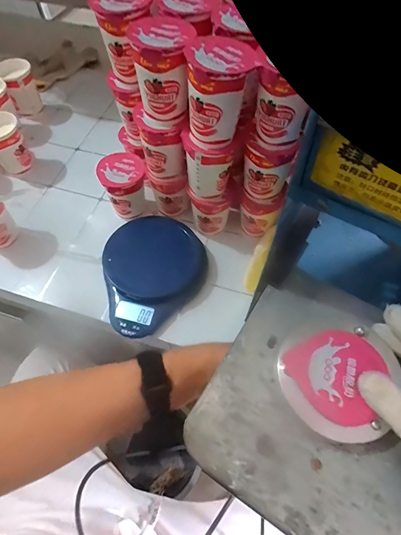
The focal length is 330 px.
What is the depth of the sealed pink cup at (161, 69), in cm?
37.2
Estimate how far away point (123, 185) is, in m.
0.482
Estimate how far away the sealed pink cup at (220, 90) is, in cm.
34.9
